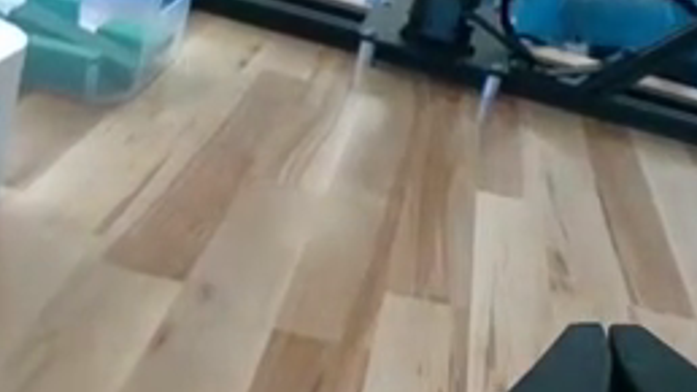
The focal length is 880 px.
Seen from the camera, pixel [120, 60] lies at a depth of 56.3 centimeters.
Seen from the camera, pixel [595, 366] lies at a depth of 8.8 centimeters.
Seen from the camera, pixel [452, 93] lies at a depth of 72.2 centimeters.
